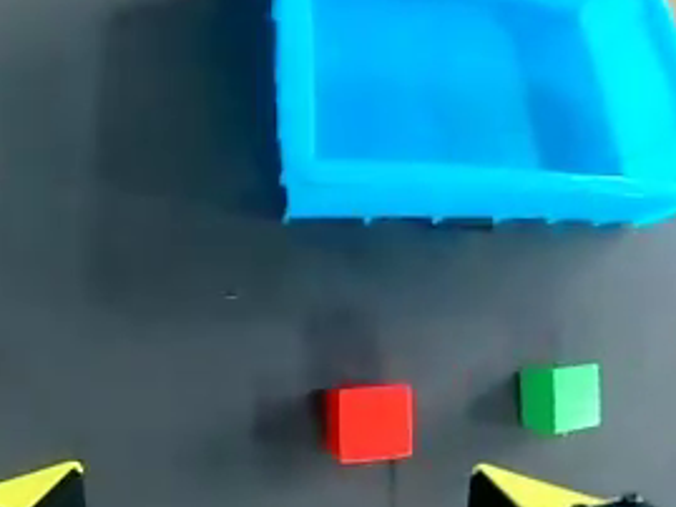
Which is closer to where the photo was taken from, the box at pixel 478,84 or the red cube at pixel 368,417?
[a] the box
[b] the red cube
b

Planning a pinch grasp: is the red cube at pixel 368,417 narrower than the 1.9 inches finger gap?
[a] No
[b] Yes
b

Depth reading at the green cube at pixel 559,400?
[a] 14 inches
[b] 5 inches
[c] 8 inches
c

